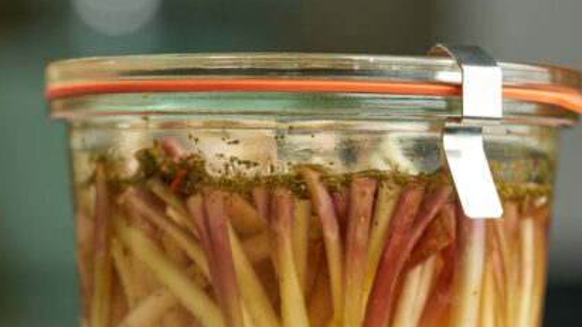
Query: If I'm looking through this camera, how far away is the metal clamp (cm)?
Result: 44.4 cm.
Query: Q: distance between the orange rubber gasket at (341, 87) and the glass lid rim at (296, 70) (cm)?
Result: 0.9 cm.
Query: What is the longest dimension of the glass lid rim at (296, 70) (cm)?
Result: 10.4 cm.
